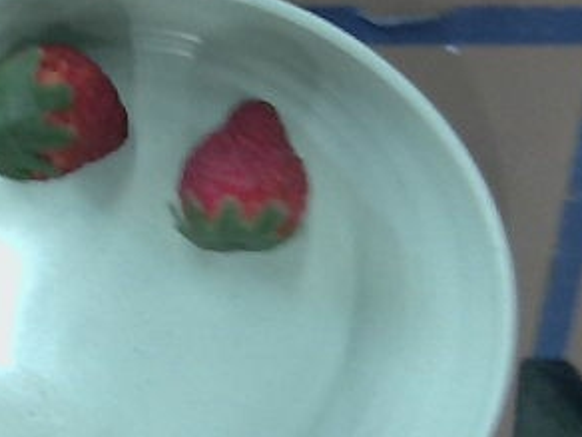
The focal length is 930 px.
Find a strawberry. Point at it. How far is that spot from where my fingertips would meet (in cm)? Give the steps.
Where the fingertips would meet: pixel (232, 391), depth ≈ 15.9 cm
Strawberry: pixel (244, 182), depth ≈ 20.1 cm
Ahead = object depth - fingertip depth = 20.1 - 15.9 = 4.2 cm
Right of the fingertips ≈ 0.6 cm
Down from the fingertips ≈ -3.5 cm
Total distance = √(ahead² + right² + down²) = √(4.2² + 0.6² + (-3.5)²) = 5.5 cm
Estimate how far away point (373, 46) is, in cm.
21.9
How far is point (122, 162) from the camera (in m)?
0.220
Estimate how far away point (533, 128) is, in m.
0.228
